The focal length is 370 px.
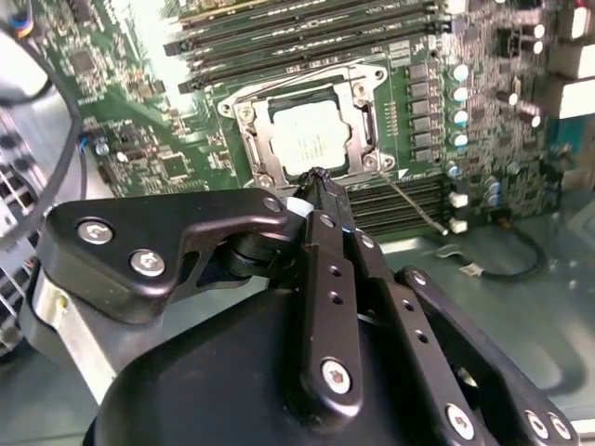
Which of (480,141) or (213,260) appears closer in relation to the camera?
(213,260)

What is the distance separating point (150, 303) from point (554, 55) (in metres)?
0.246

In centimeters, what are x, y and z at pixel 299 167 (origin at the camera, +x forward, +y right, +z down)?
(23.9, 0.2, -3.4)

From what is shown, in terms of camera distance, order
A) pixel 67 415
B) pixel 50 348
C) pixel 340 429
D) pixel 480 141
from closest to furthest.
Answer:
pixel 340 429 → pixel 50 348 → pixel 67 415 → pixel 480 141

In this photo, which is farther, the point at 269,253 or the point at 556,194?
the point at 556,194

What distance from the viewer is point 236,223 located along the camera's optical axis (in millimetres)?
101

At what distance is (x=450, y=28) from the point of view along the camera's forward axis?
0.190 metres

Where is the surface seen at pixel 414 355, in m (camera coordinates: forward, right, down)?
(0.078, 0.025, 0.029)

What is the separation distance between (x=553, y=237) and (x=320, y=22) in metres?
0.189

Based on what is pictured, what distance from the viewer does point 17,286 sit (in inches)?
9.55

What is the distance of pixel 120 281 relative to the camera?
69mm

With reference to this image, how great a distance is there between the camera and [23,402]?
0.736 ft

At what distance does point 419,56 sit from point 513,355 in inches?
6.65

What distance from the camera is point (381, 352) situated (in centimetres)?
8.6

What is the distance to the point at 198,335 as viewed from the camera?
0.070m

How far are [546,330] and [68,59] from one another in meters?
0.305

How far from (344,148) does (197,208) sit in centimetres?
15.4

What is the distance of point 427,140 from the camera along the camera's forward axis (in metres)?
0.232

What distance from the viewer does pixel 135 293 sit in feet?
0.226

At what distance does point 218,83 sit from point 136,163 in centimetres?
8.0

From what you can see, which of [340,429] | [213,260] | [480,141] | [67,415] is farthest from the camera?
[480,141]

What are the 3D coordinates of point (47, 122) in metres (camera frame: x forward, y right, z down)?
(0.247, -0.168, -0.066)

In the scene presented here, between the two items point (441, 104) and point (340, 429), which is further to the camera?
point (441, 104)
